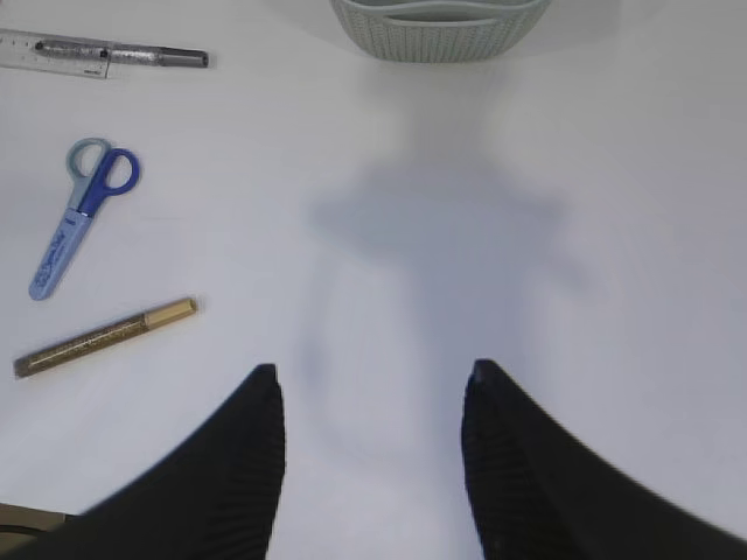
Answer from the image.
Prompt: If I wanted my jaws lined up with the basket at (437,29), how far would I slide sideways, in centimetres? A rough figure will do.
Response: right: 5cm

Prompt: Please find the distance between the blue scissors at (81,215) and the gripper's fingertips. (in centimetres) A rough figure will do.
Response: 36cm

Prompt: How far in the gripper's pointing direction does the basket at (437,29) lie beyond the fingertips, in centimetres? A rough figure will do.
Response: 28cm

Prompt: In the wrist cam, what up/down offset separates the end effector's pointing axis from the basket at (437,29), in centimetres? A rough figure will do.
Response: up: 5cm

